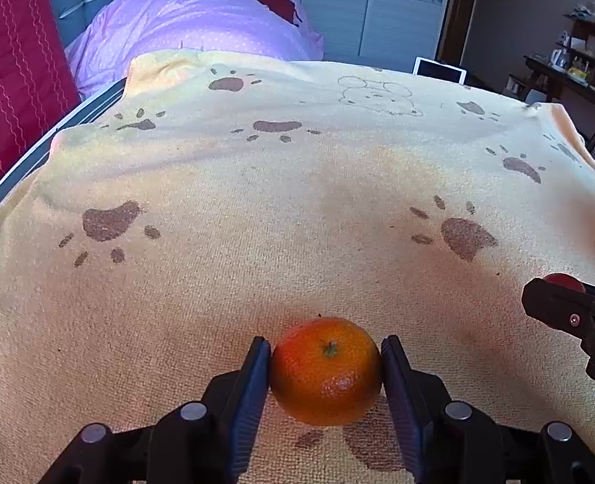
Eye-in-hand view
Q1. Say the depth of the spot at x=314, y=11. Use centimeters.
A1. 304.5 centimeters

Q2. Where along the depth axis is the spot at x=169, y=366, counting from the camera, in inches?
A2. 5.5 inches

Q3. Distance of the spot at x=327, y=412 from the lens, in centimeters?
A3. 10.1 centimeters

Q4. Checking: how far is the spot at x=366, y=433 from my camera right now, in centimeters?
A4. 12.3 centimeters

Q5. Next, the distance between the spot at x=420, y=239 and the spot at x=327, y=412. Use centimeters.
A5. 14.0 centimeters

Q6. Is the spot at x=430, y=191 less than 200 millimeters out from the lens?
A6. no

